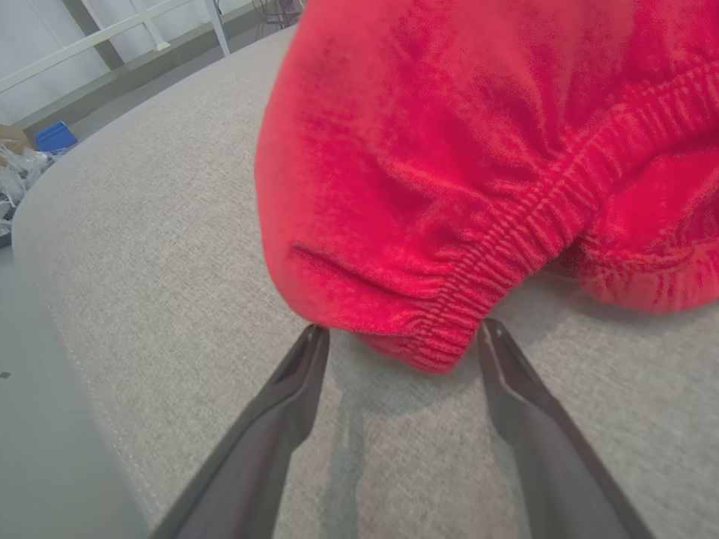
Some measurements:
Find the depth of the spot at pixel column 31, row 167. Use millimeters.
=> It's roughly 1301 mm from the lens.
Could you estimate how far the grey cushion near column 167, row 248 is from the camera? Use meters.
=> Around 0.212 m.
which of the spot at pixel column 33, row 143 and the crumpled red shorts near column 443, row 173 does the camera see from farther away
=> The spot at pixel column 33, row 143, I'd say.
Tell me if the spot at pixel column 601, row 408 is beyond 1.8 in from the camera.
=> yes
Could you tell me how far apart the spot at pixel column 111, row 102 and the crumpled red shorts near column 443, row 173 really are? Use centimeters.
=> Estimated: 198.2 cm.
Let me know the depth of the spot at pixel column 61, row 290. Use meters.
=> Maybe 0.242 m.
